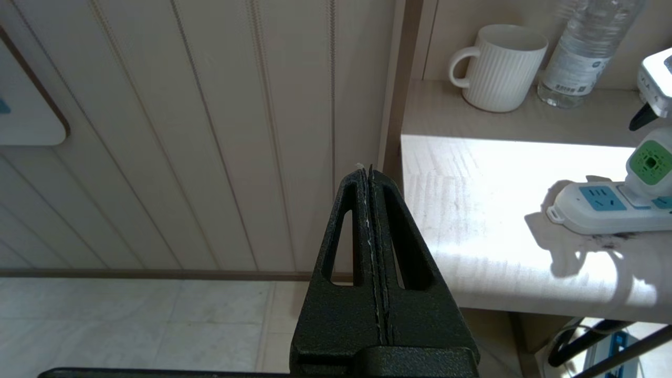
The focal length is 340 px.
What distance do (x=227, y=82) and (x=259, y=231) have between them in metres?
0.438

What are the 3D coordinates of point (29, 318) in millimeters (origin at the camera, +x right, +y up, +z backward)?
(-959, -383, -1067)

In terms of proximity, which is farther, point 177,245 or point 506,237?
point 177,245

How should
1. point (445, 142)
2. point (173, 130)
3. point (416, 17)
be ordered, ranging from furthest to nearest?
1. point (173, 130)
2. point (445, 142)
3. point (416, 17)

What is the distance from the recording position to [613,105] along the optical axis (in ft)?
1.693

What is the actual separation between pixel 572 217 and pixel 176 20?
611mm

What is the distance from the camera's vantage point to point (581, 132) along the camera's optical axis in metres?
0.472

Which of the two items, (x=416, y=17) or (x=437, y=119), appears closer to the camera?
(x=416, y=17)

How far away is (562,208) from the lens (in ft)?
1.175

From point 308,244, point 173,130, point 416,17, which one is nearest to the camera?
point 416,17

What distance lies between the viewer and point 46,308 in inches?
42.61

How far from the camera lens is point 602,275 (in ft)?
1.087

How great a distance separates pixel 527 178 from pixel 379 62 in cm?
30.6

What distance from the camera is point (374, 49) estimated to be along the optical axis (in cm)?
56.1

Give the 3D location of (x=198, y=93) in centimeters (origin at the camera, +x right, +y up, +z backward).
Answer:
(-25.6, 19.0, -63.1)

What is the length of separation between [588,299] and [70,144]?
36.91 inches

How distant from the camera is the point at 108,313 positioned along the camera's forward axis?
1.050m

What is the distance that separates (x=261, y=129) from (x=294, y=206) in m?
0.233

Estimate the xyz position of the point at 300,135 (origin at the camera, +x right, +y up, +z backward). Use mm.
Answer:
(-74, 123, -694)

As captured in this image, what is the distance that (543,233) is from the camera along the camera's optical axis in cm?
35.7

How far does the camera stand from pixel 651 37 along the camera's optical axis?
1.598 feet

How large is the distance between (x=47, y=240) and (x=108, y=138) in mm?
534
